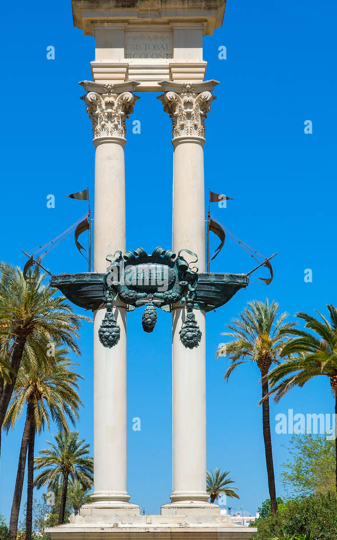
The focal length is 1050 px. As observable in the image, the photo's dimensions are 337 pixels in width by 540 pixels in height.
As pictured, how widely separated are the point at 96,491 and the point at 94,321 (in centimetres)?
459

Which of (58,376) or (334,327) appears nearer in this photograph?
(334,327)

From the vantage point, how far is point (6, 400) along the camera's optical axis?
44.3 meters

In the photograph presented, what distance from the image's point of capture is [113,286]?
1110 inches

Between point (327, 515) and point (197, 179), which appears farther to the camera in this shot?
point (327, 515)

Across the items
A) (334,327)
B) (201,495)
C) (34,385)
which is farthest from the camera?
(34,385)

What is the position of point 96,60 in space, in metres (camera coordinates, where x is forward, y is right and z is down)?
(29.95, -2.03, -5.94)

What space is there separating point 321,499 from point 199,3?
2806 centimetres

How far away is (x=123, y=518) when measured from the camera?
26.3m

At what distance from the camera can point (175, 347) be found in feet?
92.5

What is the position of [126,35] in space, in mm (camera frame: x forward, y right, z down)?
(30233, -1210, -6701)

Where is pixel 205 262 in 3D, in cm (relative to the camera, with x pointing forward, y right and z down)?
(2908, 102, -20)

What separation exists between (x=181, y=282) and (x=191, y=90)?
550 centimetres

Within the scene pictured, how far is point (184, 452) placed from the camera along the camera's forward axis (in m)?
27.5

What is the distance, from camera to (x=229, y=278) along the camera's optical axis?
93.9ft

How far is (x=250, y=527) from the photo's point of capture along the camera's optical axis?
84.8 feet

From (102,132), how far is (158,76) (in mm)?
2388

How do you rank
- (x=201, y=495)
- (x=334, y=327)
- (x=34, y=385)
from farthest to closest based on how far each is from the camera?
(x=34, y=385)
(x=334, y=327)
(x=201, y=495)

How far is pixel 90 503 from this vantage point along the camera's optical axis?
26996mm

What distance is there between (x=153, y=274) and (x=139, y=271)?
41 cm

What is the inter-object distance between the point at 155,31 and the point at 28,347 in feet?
68.4

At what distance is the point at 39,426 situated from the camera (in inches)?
2202
